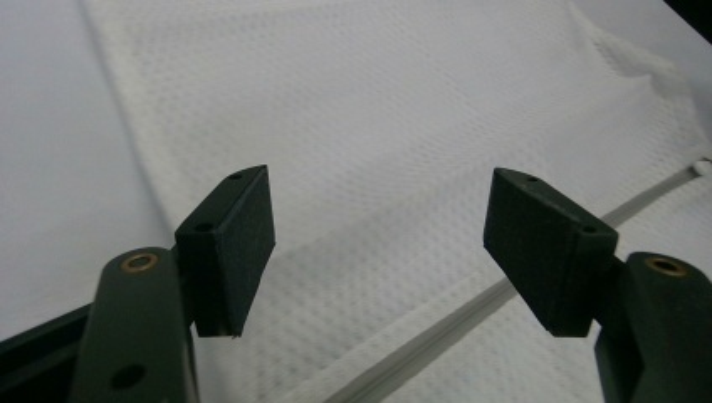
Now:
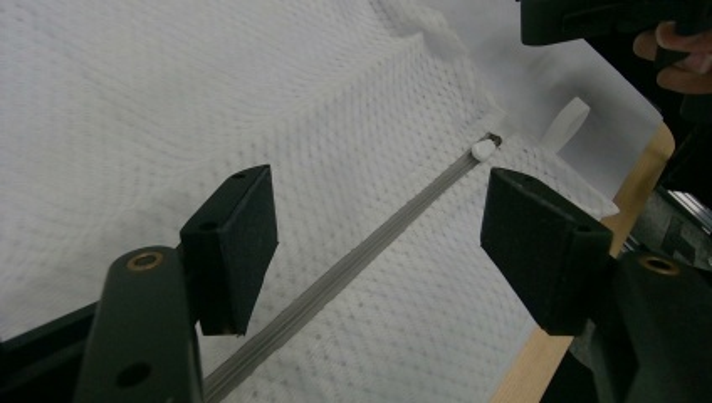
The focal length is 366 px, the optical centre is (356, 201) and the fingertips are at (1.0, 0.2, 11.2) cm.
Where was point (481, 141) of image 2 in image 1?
[701, 161]
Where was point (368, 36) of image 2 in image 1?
[595, 74]
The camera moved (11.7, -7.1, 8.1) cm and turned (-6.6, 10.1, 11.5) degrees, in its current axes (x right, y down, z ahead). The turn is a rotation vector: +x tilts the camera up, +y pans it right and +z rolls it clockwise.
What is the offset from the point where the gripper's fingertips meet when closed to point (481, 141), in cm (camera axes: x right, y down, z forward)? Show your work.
Same point in image 1: (701, 161)
Lens distortion: small
With the camera's turn undone = (701, 161) rotated by (6.6, -10.1, -11.5) degrees = (587, 70)
Parallax in x = 587 - 481 = 106 px
Pixels from centre = 587 - 356 = 231 px
Depth = (focal length * move right - pixels from centre * move ahead) / parallax = (366 * 11.7 - 231 * 8.1) / 106 = (4282.2 - 1871.1) / 106 = 2411.1 / 106 = 22.7 cm
Right of the camera = (x - centre x) * depth / focal length = (481 - 356) * 22.7 / 366 = 7.8 cm
Down from the camera = (y - centre y) * depth / focal length = (141 - 201) * 22.7 / 366 = -3.7 cm
Offset = (right, down, depth) - fingertips = (7.8, -3.7, 22.7) - (1.0, 0.2, 11.2) = (6.8, -3.9, 11.5) cm
Between the fingers? no
